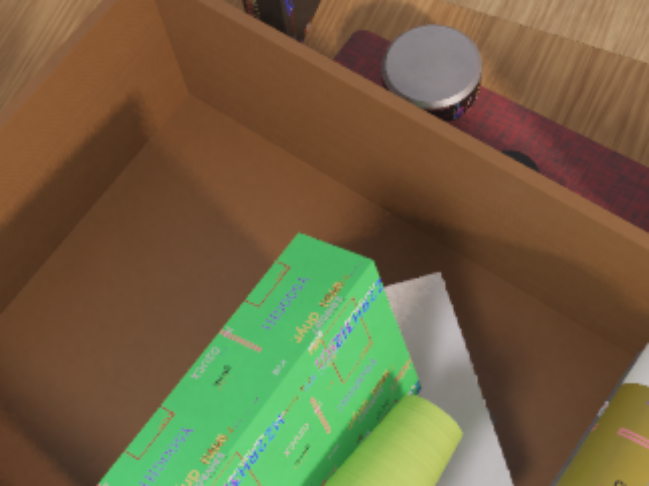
[request] Distance from camera to the spot at (144,196): does it exceed 140 cm? Answer yes or no.
[reply] no
[request] farther from camera: the spot at (263,55) or the spot at (478,117)? Answer in a sentence.
[reply] I think the spot at (478,117).
[request] What is the Euclidean distance between the spot at (263,55) and the spot at (402,138), in cm? Tell me briefly.
[reply] ~12.5 cm
